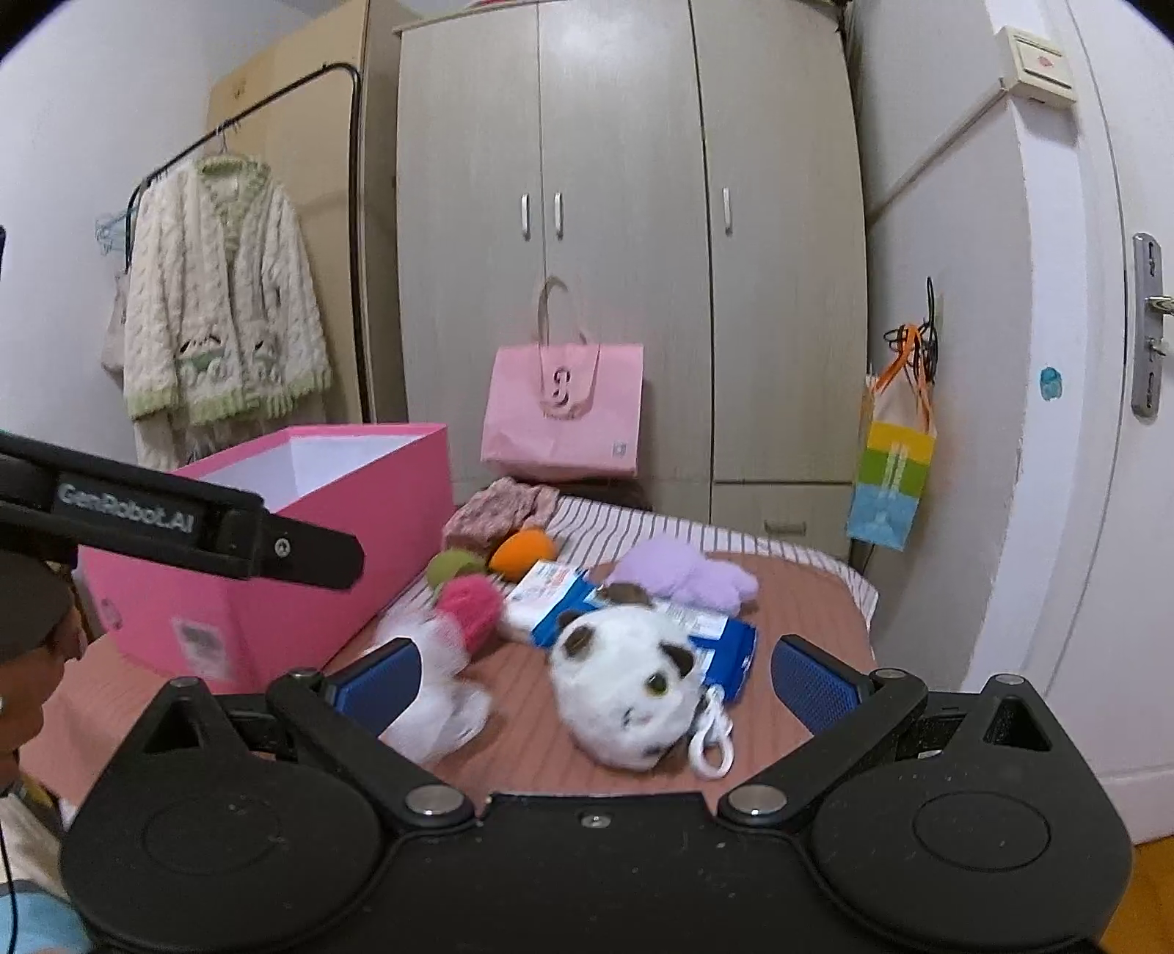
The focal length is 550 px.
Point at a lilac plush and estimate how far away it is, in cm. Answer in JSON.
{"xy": [674, 571], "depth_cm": 37.8}
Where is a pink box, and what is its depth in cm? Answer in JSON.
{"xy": [373, 481], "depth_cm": 36.8}
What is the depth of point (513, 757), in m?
0.25
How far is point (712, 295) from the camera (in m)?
1.05
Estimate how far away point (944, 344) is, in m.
0.68
